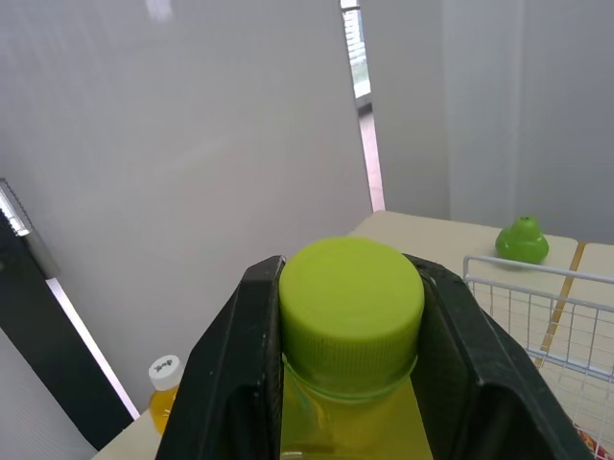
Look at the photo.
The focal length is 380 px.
The front-to-back separation from the spot at 57,87 back to the spot at 290,96 is 30.6 centimetres.
The spot at 57,87 lies at a distance from the spot at 290,96 of about 43.2 centimetres.
The distance from the camera to the spot at 143,304 is 63.4 centimetres.
The z-distance from the camera to the spot at 210,353 is 6.3 centimetres.
The distance between the lens and the spot at 21,269 is 48.3 centimetres.
Seen from the camera, the spot at 384,51 lies at a depth of 87.3 centimetres.
The z-distance from the camera to the spot at 442,328 is 6.6 centimetres.
The vector from the spot at 210,353 to the spot at 143,304 has a length of 63.7 centimetres.
